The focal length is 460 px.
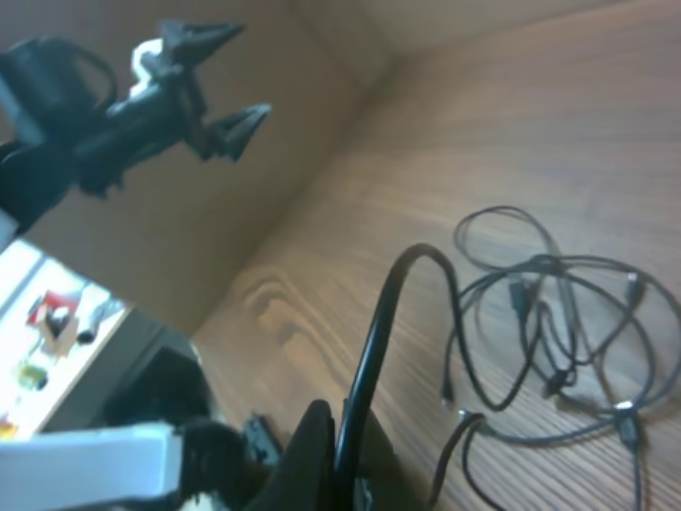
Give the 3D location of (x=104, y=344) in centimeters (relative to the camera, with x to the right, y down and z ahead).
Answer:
(-94.2, 35.3, 183.1)

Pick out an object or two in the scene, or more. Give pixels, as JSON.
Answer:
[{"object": "cables", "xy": [575, 334]}]

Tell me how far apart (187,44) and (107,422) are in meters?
2.070

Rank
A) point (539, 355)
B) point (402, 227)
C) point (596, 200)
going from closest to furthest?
point (539, 355) → point (596, 200) → point (402, 227)

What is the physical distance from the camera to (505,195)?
1.835 feet

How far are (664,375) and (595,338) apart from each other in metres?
0.059

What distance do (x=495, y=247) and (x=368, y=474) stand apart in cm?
49.2

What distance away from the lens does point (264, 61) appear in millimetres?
933

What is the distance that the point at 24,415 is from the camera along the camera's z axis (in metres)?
1.903

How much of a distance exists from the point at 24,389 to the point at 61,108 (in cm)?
203.0

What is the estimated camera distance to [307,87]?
97.9cm

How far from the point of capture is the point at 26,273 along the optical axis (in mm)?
2047

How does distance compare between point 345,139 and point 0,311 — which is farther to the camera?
point 0,311

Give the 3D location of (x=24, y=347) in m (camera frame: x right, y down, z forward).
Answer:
(-1.397, 0.405, 2.026)

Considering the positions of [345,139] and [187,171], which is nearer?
[187,171]

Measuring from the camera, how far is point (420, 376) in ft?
1.624

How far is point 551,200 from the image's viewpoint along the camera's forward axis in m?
0.504

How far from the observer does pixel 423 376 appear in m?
0.492
